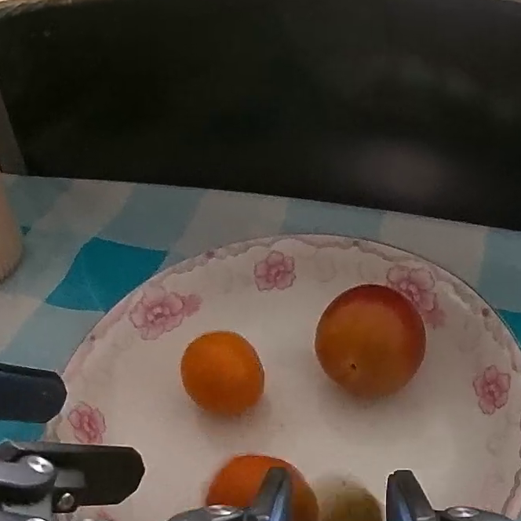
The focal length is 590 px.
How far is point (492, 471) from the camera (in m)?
0.19
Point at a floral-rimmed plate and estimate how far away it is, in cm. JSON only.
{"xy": [515, 400], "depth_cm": 20.3}
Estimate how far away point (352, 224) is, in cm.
31.1
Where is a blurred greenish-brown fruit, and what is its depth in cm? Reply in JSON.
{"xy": [347, 519], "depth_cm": 19.2}
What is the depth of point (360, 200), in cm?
31.5
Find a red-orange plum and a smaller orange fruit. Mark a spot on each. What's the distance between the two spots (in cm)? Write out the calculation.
Red-orange plum: pixel (370, 339), depth: about 21.4 cm
Smaller orange fruit: pixel (223, 373), depth: about 21.7 cm
Offset across the image: about 5.6 cm
Depth offset = 21.7 - 21.4 = 0.3 cm
Distance = sqrt(offset across the image^2 + depth offset^2) = sqrt(5.6^2 + 0.3^2) = 5.6 cm
